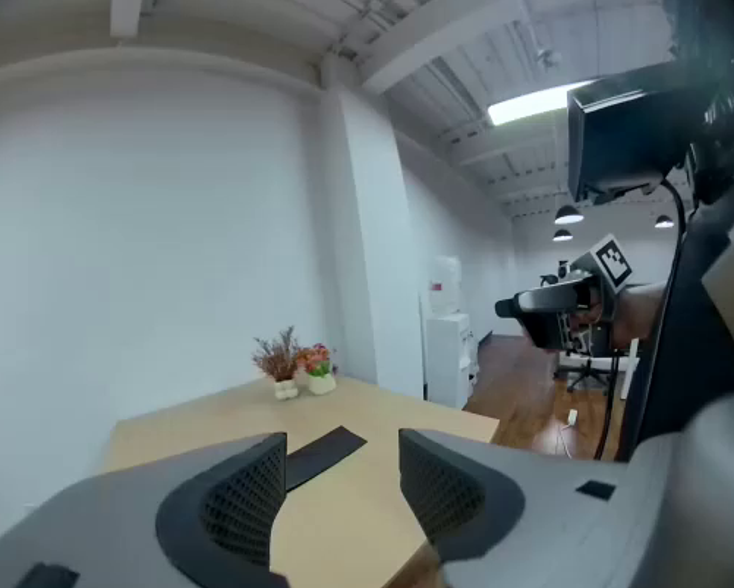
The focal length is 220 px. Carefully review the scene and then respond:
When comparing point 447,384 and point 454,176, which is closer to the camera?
point 447,384

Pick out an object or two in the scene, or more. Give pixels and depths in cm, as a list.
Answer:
- bag [324,452]: 45.6 cm

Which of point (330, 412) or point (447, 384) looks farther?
point (447, 384)

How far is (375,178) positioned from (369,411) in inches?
53.68

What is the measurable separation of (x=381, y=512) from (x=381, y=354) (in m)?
1.02

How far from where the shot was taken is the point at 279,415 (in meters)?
0.65

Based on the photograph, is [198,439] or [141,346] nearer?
[198,439]

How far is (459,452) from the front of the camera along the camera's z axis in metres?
0.07

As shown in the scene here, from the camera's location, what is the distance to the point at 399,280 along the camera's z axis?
1.48 metres

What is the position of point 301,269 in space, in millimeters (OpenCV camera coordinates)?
(-378, -149, 1246)

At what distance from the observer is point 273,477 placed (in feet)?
0.25

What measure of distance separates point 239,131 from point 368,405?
1492mm

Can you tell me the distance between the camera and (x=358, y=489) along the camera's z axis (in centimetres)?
34.2

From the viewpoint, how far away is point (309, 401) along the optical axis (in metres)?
0.75

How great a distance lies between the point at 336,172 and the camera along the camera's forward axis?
133.3 cm

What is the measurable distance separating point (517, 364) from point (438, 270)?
1940mm

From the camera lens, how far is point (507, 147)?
263.0 centimetres

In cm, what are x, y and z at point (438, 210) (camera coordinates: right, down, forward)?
(87.0, -101.4, 261.4)
